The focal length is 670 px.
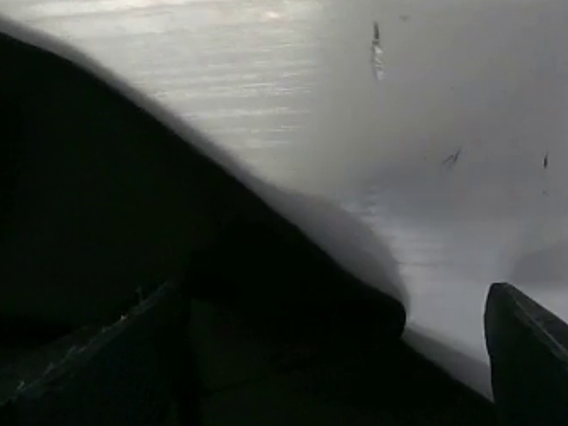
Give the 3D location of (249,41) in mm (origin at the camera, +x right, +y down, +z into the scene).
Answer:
(-7, -36, 143)

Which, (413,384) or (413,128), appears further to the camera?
(413,384)

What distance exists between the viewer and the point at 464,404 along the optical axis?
15.8 centimetres

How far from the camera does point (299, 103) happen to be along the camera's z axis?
0.145 m

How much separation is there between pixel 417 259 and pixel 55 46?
0.313 feet

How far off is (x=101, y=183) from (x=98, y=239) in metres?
0.015

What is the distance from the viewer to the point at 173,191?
0.157 meters

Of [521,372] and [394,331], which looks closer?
[521,372]

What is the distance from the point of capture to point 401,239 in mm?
152

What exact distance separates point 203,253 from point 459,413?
7.3 cm

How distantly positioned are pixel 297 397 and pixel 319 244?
42mm

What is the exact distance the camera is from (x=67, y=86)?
156mm

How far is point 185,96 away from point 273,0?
3.1cm

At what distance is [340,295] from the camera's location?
15.8 cm

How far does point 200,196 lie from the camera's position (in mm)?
156

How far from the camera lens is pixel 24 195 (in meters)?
0.169

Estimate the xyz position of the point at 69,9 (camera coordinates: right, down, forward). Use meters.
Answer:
(-0.047, -0.045, 0.153)

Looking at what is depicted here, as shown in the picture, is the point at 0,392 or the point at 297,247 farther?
the point at 297,247

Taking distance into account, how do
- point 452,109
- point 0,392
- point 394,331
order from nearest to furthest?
point 0,392, point 452,109, point 394,331

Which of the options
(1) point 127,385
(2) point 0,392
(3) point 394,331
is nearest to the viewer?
(2) point 0,392

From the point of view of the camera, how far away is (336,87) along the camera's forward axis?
14.1cm

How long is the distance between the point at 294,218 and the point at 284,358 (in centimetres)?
3.6

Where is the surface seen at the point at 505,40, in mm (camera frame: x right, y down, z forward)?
(43, -34, 126)
